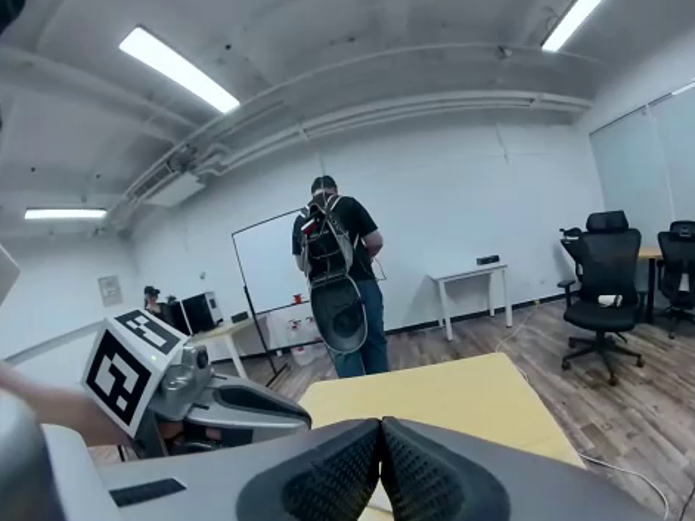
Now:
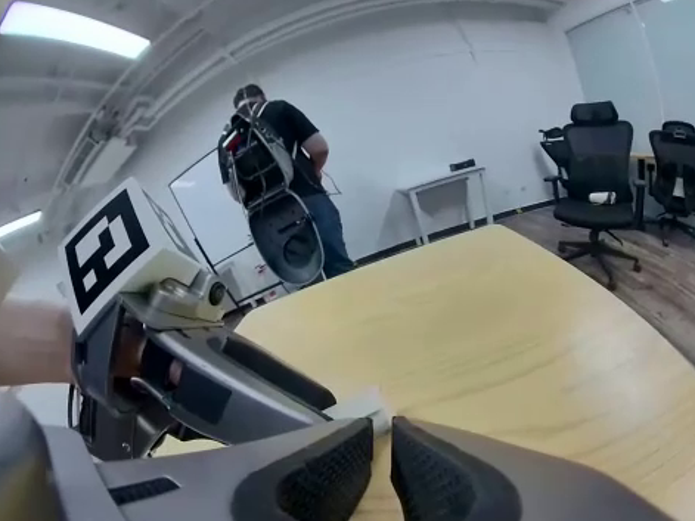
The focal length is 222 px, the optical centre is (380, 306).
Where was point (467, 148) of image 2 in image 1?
[493, 242]
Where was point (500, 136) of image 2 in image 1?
[524, 234]
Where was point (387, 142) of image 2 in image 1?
[424, 232]
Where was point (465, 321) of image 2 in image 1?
[473, 424]
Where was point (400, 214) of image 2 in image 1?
[428, 297]
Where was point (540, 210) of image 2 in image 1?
[557, 302]
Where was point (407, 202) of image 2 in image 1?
[436, 288]
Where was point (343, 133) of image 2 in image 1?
[387, 220]
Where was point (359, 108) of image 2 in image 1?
[404, 200]
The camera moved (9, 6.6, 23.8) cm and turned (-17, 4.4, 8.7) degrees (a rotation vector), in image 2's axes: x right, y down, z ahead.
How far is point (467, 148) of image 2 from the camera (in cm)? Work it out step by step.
Same point in image 1: (493, 242)
Lens distortion: too large to triangulate
Estimated depth ≈ 246.1 cm
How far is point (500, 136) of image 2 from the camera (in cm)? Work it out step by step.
Same point in image 1: (524, 234)
Lens distortion: too large to triangulate
Estimated depth ≈ 236.6 cm
